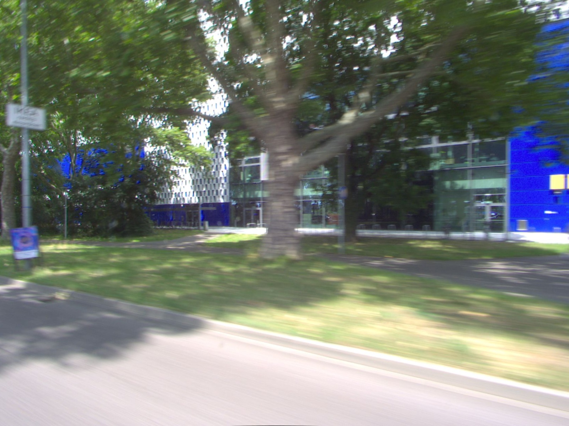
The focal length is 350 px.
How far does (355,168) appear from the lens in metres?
25.6

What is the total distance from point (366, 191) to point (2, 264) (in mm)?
19936

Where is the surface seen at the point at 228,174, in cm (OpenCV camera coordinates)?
(-698, -459, 4346)

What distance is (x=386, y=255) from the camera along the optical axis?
15688 millimetres

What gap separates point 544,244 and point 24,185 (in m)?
57.0

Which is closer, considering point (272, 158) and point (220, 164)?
point (272, 158)

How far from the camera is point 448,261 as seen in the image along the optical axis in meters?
13.8

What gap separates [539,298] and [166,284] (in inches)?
288

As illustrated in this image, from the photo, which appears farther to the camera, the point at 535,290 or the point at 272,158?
the point at 272,158

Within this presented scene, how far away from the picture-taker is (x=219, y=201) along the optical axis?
4426 cm

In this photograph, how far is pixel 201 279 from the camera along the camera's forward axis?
7732mm

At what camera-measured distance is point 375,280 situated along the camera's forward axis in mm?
7849

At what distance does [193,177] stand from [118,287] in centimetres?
4107

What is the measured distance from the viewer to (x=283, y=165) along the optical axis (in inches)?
404

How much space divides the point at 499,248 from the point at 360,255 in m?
7.18

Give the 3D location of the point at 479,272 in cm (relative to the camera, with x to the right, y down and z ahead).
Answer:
(584, 171, 1063)

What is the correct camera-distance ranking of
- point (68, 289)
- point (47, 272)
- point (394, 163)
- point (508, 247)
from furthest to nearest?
point (394, 163) > point (508, 247) > point (47, 272) > point (68, 289)

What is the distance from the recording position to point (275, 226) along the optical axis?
404 inches

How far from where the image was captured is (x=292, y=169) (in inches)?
398

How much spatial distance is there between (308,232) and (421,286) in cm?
2474

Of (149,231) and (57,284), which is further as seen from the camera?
(149,231)

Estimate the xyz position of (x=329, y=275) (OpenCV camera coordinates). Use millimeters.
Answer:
(1077, 1435, 8362)

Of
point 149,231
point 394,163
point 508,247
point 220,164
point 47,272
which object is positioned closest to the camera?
point 47,272
